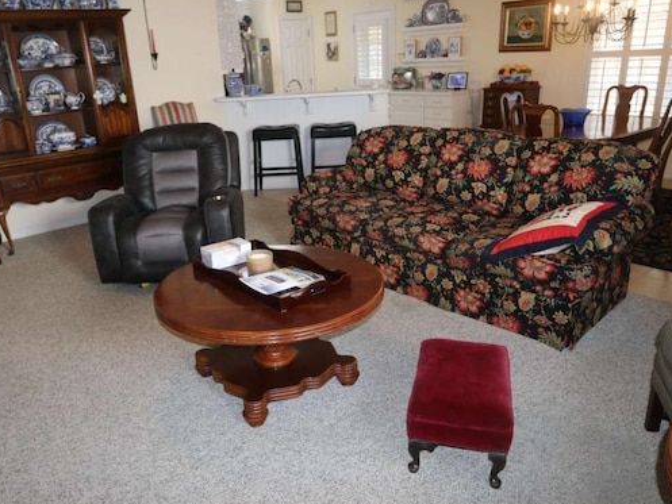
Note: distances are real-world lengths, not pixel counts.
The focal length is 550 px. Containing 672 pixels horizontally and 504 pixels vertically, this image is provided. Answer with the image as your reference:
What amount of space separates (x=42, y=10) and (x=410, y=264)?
3606mm

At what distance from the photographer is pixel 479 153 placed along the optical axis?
352 centimetres

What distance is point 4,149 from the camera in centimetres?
446

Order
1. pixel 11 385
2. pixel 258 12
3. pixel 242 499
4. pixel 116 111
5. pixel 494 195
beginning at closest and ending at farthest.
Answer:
pixel 242 499
pixel 11 385
pixel 494 195
pixel 116 111
pixel 258 12

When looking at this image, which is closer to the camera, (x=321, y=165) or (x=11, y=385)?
(x=11, y=385)

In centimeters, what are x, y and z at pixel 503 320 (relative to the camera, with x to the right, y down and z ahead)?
(89, 37, 295)

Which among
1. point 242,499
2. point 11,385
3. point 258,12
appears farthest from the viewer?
point 258,12

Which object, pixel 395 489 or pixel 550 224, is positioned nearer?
pixel 395 489

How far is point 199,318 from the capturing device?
6.87 feet

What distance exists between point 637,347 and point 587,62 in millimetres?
4847

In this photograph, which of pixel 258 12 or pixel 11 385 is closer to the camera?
pixel 11 385

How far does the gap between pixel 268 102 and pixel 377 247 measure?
133 inches

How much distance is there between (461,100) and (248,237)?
4.39 meters

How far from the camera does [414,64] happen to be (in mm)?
8439

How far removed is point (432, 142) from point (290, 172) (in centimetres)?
284

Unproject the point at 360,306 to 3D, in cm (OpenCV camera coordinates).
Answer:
(9, 21, 215)

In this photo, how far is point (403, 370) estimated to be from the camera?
2664mm

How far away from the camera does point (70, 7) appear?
4655 millimetres

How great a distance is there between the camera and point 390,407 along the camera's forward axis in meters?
2.38

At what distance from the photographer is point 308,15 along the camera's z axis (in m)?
9.73

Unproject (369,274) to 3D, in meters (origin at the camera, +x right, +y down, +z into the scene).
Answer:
(0.15, 0.10, 2.44)

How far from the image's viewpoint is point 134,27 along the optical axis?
208 inches

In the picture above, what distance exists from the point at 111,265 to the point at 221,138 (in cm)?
125
